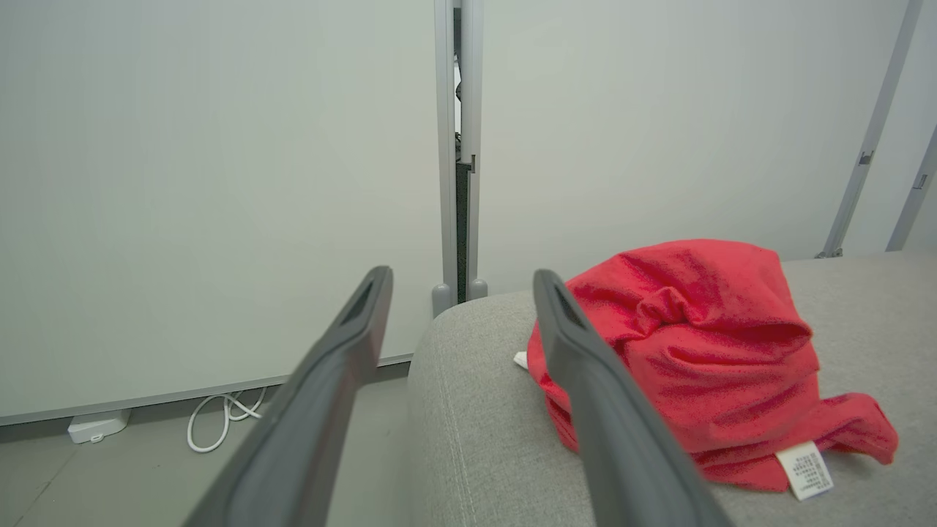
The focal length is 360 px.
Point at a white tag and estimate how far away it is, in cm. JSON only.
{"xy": [803, 468], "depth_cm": 20.8}
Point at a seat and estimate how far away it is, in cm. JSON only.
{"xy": [482, 440], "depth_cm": 28.1}
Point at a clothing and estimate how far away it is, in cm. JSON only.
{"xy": [695, 345], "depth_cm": 19.4}
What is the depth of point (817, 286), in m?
0.443
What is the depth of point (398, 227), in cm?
67.9
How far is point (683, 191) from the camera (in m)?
0.796
